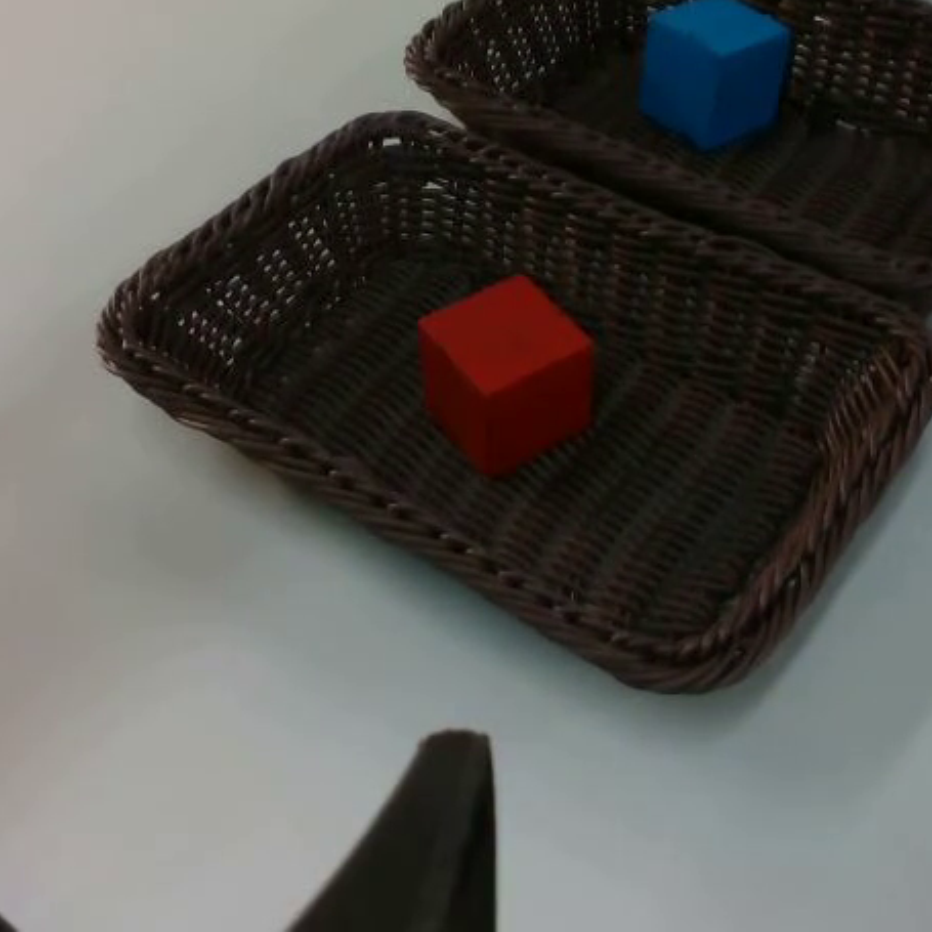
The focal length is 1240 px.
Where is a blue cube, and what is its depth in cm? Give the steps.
Pixel: (715, 52)
Edges: (645, 60), (782, 83)
Span in pixels = sqrt((782 - 645)^2 + (83 - 60)^2) = 139 px
Actual span ≈ 6.8 cm
Distance from the camera = focal length * actual span / span in pixels = 1240 * 6.8 / 139 = 60.7 cm
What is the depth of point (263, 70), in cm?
70.7
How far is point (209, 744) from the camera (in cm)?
42.6
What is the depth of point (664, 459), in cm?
49.2
